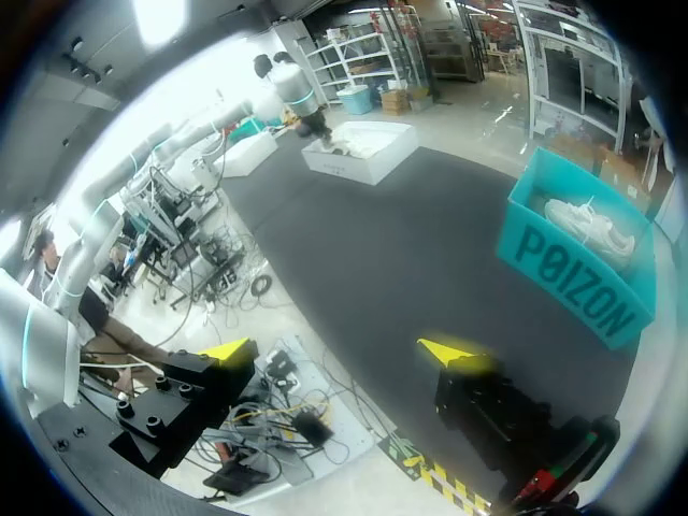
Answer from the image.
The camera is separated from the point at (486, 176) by 0.56 m.
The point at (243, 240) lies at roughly 2.19 m from the camera.
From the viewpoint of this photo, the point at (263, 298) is 1.62 m away.
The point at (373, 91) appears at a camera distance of 3.18 m.
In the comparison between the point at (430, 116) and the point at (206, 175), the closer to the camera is the point at (430, 116).
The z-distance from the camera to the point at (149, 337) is 1.91 m.
